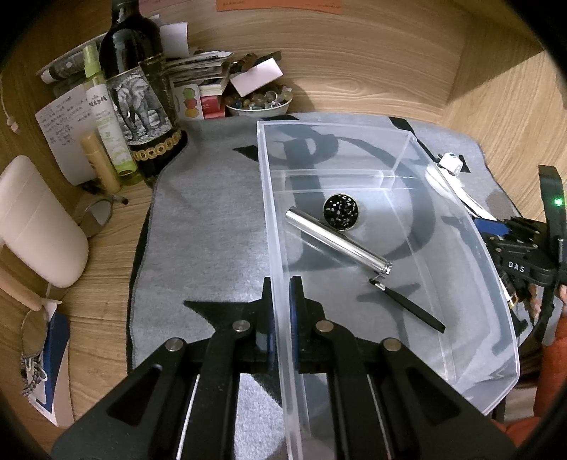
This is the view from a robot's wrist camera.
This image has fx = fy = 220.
Input: Estimate the camera's range to the dark bottle at (135, 71). Round it. Tell me briefly.
Output: The camera is separated from the dark bottle at (135, 71) by 13 centimeters.
Input: Estimate the camera's range to the round black disc at (341, 211). Round it. Tell me briefly.
Output: The camera is separated from the round black disc at (341, 211) by 19 centimeters.
Input: Estimate the camera's range to the silver tube at (337, 241). Round it. Tell me briefly.
Output: The camera is separated from the silver tube at (337, 241) by 18 centimeters.
Input: Estimate the camera's range to the wooden tabletop at (117, 248). Round it. Tell me briefly.
Output: The camera is separated from the wooden tabletop at (117, 248) by 20 centimeters.
Input: Estimate the camera's range to the grey mat at (213, 219). Round it. Tell me briefly.
Output: The camera is separated from the grey mat at (213, 219) by 21 centimeters.
Input: Find the true width of the round black disc at (341, 211). Round it. Tell me briefly.
Output: The physical width of the round black disc at (341, 211) comes out to 3 centimeters.
Input: Report the point-to-point distance between the silver tube at (337, 241) and the wooden tabletop at (117, 248). Round it. Tell me briefly.
Output: From the silver tube at (337, 241) to the wooden tabletop at (117, 248) it is 24 centimeters.
